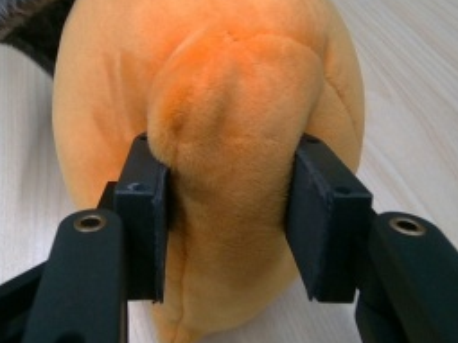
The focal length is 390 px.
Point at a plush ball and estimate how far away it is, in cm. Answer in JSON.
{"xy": [207, 60], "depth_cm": 8.1}
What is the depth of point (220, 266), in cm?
9.1
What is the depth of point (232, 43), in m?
0.083
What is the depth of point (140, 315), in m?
0.154
